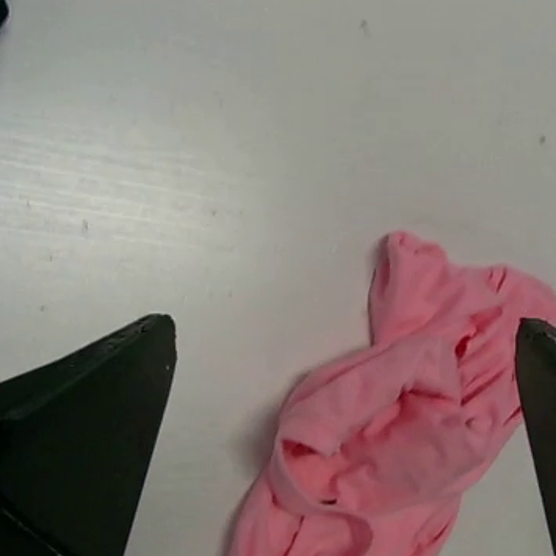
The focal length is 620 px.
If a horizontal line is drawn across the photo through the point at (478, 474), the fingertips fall above it.
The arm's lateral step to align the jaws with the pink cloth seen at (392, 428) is 2.4 cm right.
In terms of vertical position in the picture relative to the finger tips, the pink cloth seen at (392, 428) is further down.
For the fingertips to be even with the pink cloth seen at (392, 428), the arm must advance 9.7 cm.
